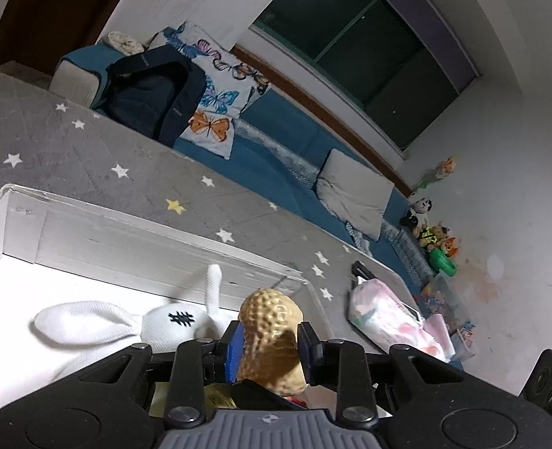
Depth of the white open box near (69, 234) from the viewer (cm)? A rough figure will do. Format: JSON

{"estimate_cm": 17}

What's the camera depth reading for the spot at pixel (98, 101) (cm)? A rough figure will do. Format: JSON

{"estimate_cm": 89}

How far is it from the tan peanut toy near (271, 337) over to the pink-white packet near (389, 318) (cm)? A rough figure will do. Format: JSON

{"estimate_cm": 33}

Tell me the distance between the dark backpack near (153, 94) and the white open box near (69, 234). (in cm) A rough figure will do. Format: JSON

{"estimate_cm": 102}

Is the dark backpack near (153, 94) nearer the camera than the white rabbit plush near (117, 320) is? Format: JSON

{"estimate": false}

